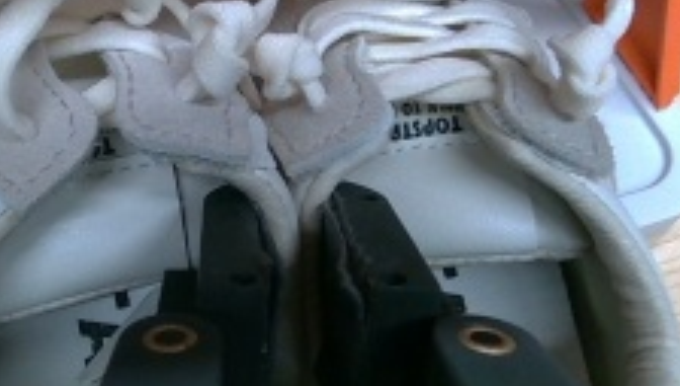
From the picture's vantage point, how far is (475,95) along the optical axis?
117 mm

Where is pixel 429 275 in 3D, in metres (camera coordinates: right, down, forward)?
(0.010, 0.010, 0.082)

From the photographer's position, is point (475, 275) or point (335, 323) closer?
point (335, 323)

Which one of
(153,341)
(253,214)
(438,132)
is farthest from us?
(438,132)

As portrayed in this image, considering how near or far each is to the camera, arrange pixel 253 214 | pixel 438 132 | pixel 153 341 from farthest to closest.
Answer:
pixel 438 132, pixel 253 214, pixel 153 341

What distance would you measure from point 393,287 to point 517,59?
2.36 inches

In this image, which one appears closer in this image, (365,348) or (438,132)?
(365,348)

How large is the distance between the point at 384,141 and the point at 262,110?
0.022 meters

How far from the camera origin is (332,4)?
0.126m

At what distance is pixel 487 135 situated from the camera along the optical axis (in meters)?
0.114

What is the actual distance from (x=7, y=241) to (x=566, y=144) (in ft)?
0.284

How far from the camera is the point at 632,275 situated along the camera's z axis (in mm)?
108

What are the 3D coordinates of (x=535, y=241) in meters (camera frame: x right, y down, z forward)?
(0.030, 0.008, 0.110)

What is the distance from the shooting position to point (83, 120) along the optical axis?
0.097 metres

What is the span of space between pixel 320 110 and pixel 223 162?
20mm

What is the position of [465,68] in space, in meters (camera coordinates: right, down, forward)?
(0.021, -0.021, 0.118)

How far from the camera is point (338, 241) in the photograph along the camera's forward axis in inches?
3.57

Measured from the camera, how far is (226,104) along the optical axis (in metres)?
0.108

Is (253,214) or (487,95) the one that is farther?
(487,95)

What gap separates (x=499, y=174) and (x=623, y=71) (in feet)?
0.351

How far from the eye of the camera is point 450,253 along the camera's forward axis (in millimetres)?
105

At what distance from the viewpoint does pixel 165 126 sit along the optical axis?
0.326ft

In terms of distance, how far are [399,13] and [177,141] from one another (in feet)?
0.170
